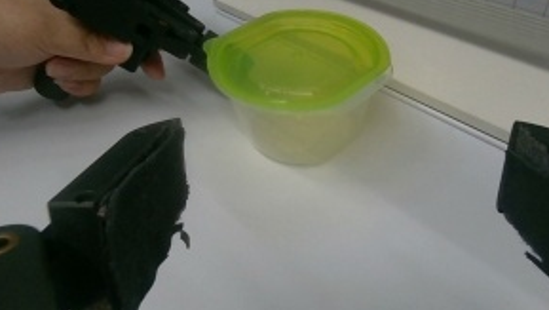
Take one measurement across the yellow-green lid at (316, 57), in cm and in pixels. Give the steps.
Physical size ≈ 10.8 cm
Opposite edges: (210, 70), (387, 50)
Size in pixels = √((387 - 210)² + (70 - 50)²) = 178 px
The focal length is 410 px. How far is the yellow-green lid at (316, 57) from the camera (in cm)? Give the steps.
Depth = focal length · physical size / size in pixels = 410 · 10.8 / 178 = 24.9 cm
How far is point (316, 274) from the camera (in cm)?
20.7
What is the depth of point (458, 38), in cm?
33.6
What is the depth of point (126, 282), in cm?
7.0
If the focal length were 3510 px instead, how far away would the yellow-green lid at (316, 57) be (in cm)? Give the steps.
Depth = focal length · physical size / size in pixels = 3510 · 10.8 / 178 = 213.0 cm
